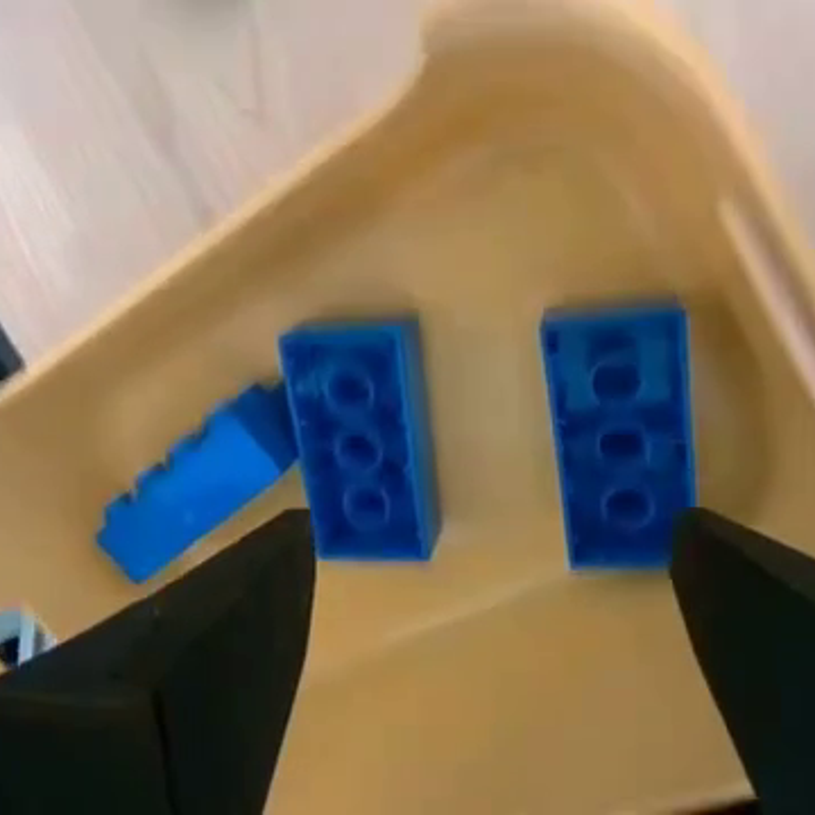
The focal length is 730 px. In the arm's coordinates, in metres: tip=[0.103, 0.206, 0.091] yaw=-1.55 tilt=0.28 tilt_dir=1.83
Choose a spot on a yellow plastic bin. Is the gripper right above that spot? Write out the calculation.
Yellow plastic bin: at (646, 204)
Where the gripper would land: (546, 378)
Gap right in the picture ≈ 0.018 m
Gap up in the picture ≈ 0.037 m
Picture right, in the arm's axes = (cos(yaw), sin(yaw)) = (cos(-1.55), sin(-1.55)) = (0.021, -1.000)
Picture up, in the arm's axes = (-sin(yaw), cos(yaw)) = (1.000, 0.021)
Move = gap right × picture right + gap up × picture up = 0.018 × (0.021, -1.000) + 0.037 × (1.000, 0.021) = (0.037, -0.017) m
Target = tip + move = (0.103, 0.206) + (0.037, -0.017) = (0.140, 0.189) m
Length of the move = √(0.037² + (-0.017)²) = 0.041 m
Lined up (within 0.02 m)? 0.041 ≥ 0.02, so no
